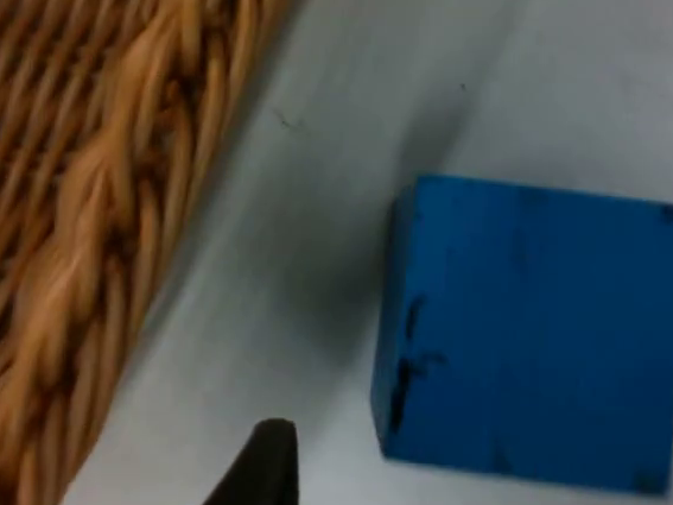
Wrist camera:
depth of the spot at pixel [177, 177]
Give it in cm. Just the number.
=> 12.1
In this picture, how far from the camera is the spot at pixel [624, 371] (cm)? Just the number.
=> 12.6
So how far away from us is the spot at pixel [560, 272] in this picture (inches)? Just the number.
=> 5.0
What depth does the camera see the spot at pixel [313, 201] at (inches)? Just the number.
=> 7.0
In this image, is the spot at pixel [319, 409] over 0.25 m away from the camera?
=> no
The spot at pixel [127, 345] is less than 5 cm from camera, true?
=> no
